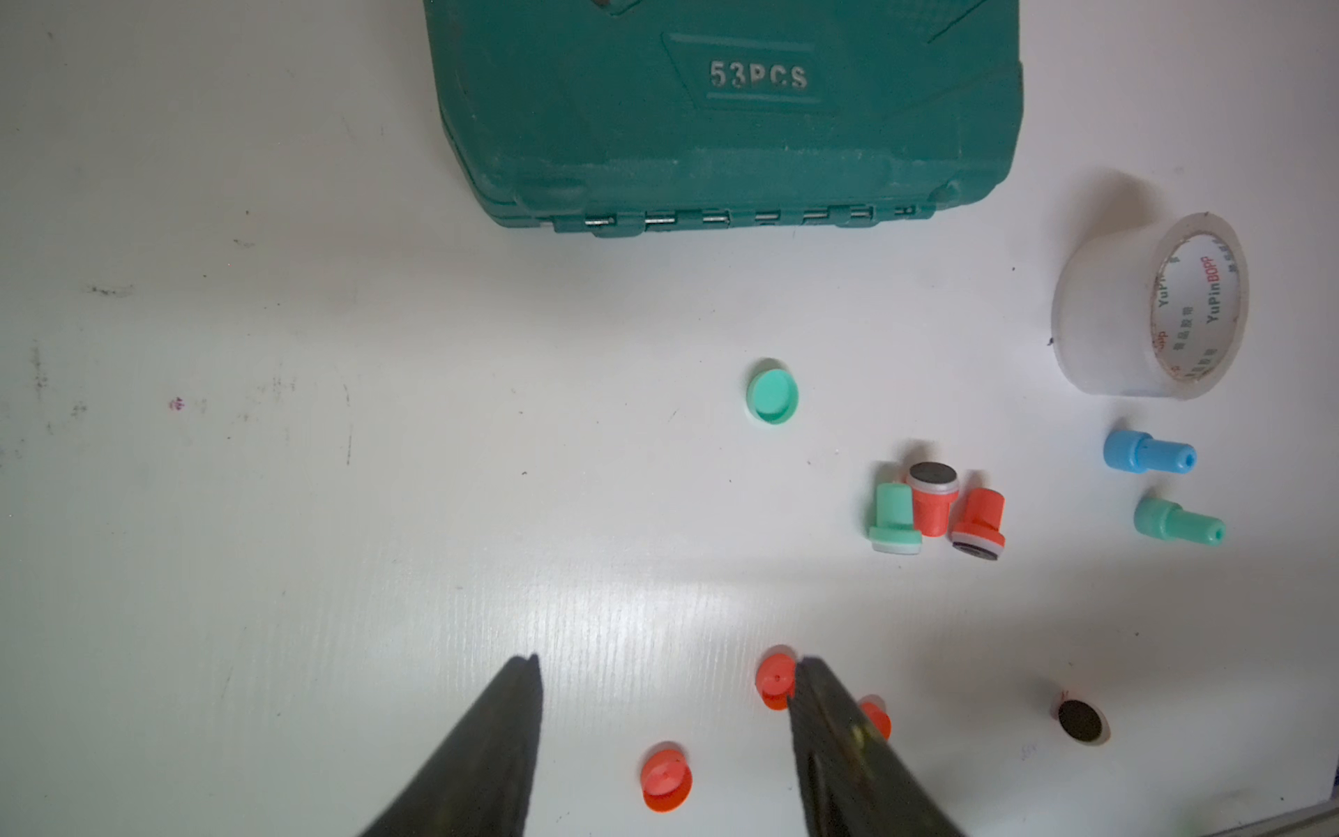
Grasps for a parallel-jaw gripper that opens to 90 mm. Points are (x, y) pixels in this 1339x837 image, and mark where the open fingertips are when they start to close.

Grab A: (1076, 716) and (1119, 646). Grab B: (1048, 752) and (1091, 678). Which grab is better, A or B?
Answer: B

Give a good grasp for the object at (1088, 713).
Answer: [[1059, 747], [1087, 685]]

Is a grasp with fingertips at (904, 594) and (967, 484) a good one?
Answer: No

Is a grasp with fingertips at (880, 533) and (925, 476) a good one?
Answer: No

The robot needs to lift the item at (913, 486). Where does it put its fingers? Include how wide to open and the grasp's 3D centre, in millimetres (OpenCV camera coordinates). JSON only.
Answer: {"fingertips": [[867, 559], [937, 451]], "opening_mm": 72, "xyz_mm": [135, 47, 268]}

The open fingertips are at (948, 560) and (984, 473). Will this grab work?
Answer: Yes

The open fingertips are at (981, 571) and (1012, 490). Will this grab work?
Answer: No

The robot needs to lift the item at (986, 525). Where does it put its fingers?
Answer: [[955, 561], [985, 476]]

